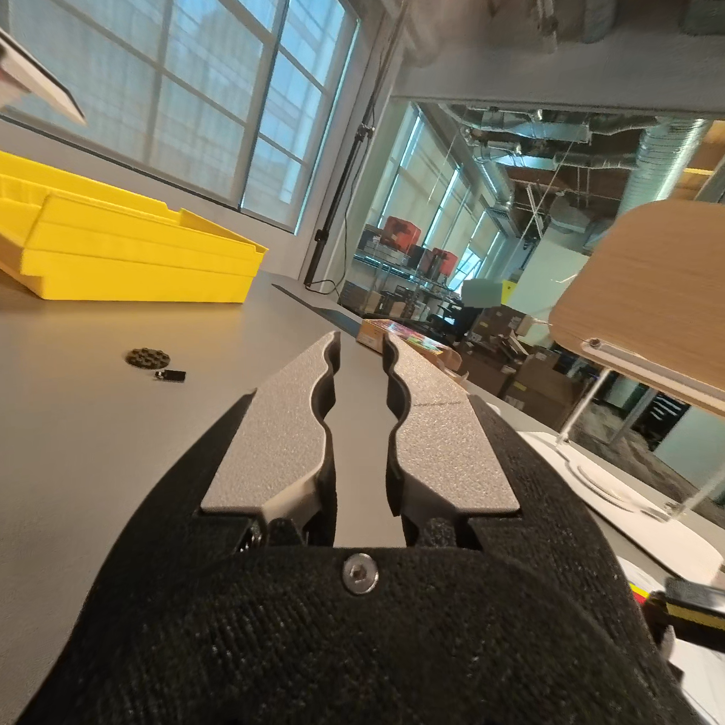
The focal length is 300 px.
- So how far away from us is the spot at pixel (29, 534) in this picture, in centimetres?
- approx. 13cm
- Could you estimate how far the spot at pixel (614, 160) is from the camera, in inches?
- approx. 134in
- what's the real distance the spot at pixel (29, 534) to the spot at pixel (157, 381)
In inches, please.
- approx. 5in
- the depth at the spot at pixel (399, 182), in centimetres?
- approx. 442cm
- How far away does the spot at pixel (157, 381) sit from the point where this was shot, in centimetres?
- approx. 25cm
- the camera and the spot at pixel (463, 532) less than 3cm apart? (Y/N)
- N
